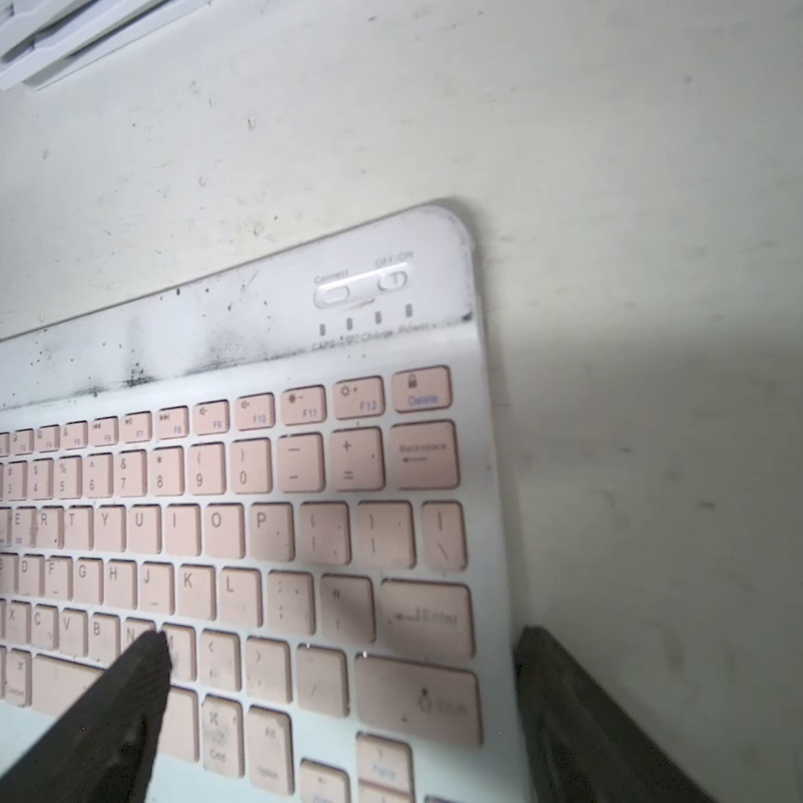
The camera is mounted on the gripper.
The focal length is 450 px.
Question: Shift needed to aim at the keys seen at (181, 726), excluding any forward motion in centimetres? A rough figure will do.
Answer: 5 cm to the left, 5 cm down

